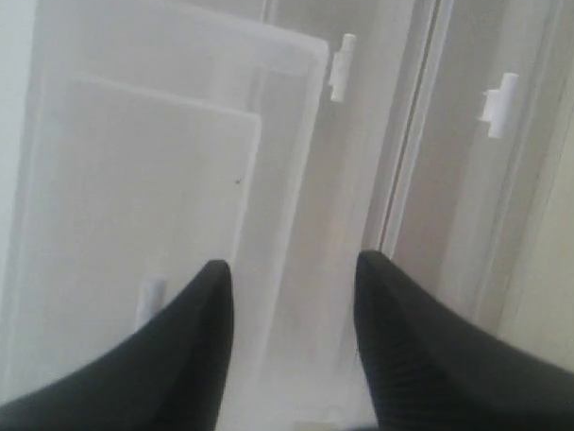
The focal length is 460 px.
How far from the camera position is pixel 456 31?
230 millimetres

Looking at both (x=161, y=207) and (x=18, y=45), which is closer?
(x=18, y=45)

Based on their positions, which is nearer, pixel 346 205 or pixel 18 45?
pixel 18 45

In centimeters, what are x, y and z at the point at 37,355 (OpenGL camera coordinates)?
(-11.7, -6.6, -22.4)

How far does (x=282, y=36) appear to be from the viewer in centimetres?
22.4

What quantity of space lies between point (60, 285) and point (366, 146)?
16.5 centimetres

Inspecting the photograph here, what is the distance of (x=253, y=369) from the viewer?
0.257 meters

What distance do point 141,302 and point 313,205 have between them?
101 millimetres

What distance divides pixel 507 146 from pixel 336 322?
0.423 feet

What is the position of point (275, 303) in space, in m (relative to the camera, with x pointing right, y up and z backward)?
(-0.006, -0.047, -0.251)

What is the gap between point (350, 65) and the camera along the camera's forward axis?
22.9cm

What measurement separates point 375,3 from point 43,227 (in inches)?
7.45

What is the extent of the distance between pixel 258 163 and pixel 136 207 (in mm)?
64

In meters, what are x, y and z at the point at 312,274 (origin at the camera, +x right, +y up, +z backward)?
(0.014, -0.031, -0.250)

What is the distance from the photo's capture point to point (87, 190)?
221 mm

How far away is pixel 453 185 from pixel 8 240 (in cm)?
21.8

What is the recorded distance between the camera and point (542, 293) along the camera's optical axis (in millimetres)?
219

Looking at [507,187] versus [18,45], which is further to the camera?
[507,187]

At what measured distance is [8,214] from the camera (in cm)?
20.7

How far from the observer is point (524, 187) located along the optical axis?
0.239 m

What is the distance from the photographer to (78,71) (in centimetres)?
20.3
